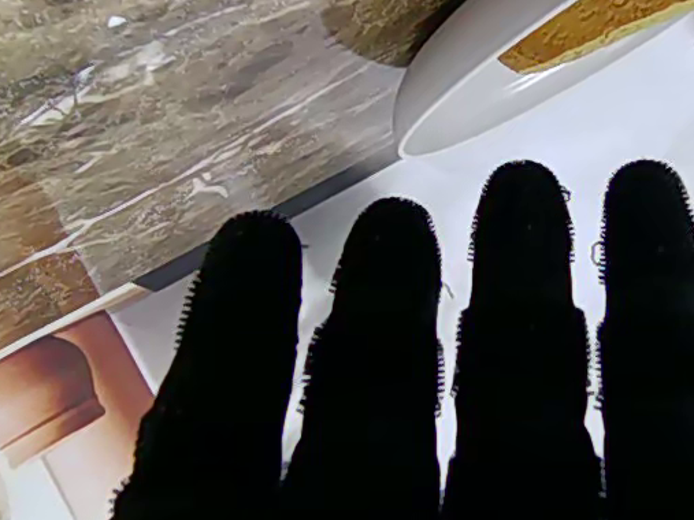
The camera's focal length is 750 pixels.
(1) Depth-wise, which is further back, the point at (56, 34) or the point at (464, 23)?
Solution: The point at (464, 23).
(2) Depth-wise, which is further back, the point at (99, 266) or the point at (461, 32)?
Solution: The point at (99, 266).
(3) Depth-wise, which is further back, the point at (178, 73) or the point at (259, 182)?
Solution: The point at (259, 182).
